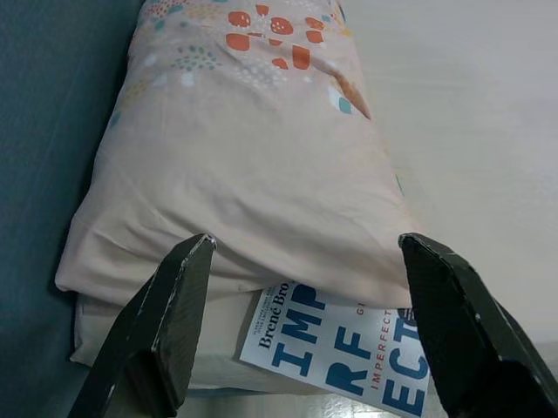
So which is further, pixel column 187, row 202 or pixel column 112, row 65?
Pixel column 112, row 65.
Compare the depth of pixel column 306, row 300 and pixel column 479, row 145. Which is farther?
Pixel column 479, row 145.
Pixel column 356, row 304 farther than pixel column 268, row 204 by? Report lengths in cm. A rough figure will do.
8 cm.
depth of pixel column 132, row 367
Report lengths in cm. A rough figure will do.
7 cm.
